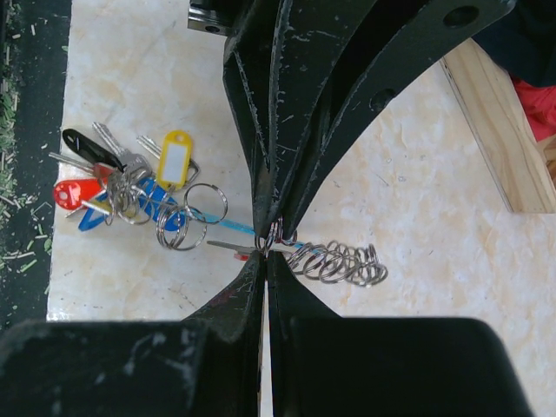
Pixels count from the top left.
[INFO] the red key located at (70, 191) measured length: 29 mm
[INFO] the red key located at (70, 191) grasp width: 19 mm
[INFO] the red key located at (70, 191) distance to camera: 237 mm
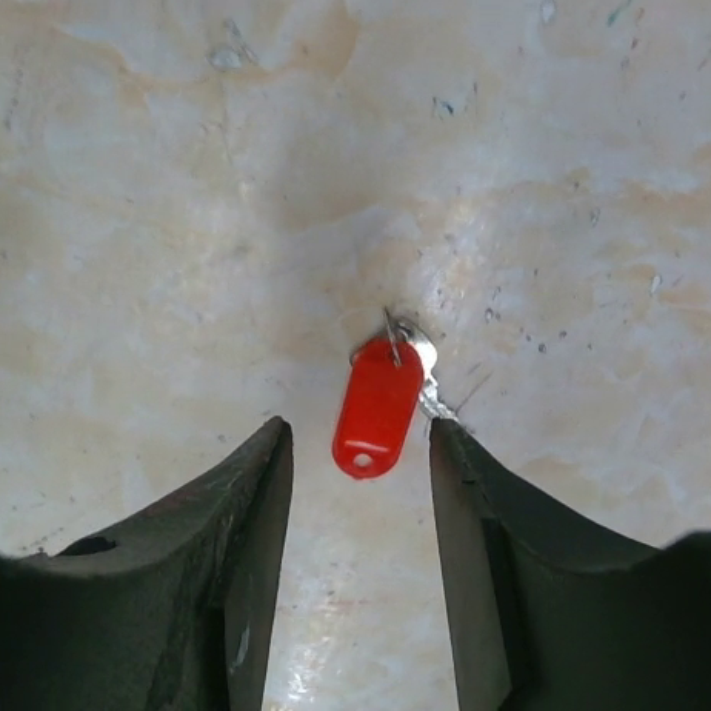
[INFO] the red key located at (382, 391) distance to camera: 183 mm
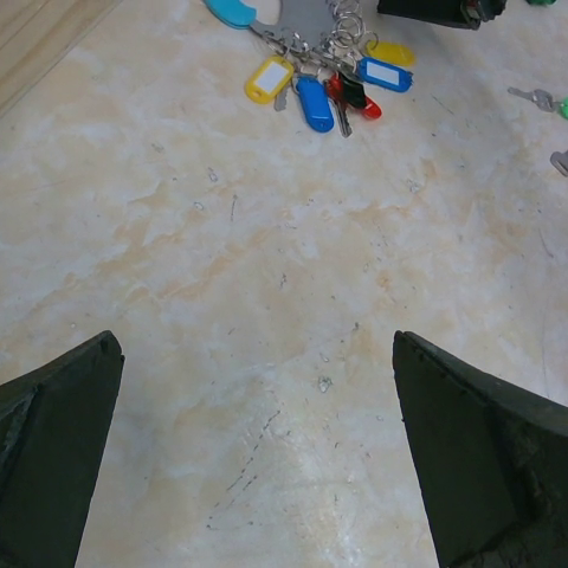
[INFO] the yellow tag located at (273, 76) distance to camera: 340 mm
